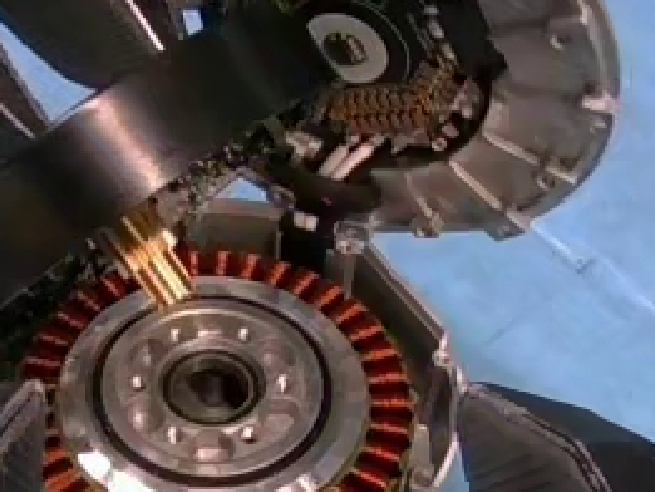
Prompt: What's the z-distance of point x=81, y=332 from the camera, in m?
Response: 0.171 m

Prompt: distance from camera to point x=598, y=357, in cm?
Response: 23.7 cm

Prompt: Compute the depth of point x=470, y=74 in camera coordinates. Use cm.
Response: 15.3 cm

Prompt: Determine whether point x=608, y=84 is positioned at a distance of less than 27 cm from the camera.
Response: yes

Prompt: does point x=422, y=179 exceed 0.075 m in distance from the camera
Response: yes

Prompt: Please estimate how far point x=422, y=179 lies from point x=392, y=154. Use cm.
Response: 0.6 cm

